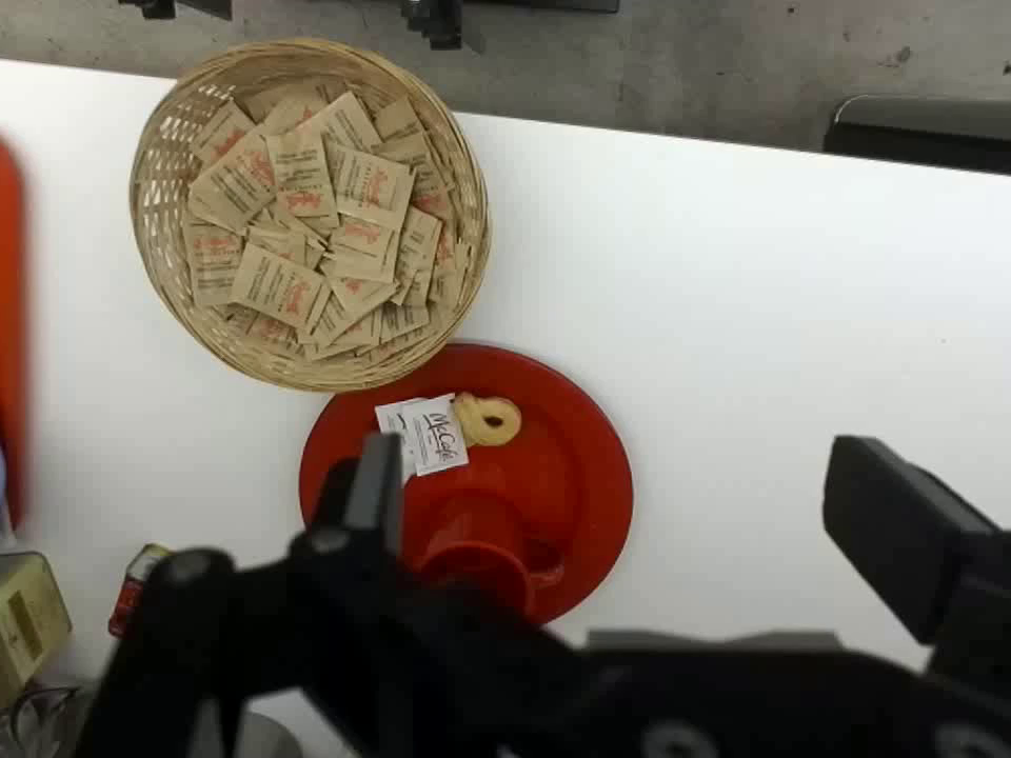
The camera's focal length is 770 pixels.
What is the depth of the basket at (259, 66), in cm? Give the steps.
Real span ≈ 22.0 cm
Opposite edges: (136, 238), (485, 194)
Span in the image = √((485 − 136)² + (238 − 194)²) = 352 px
Depth = focal length × real span ÷ span in the image = 770 × 22.0 ÷ 352 = 48.1 cm
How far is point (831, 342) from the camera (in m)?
0.556
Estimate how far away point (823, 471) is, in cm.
59.3
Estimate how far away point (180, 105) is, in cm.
46.4
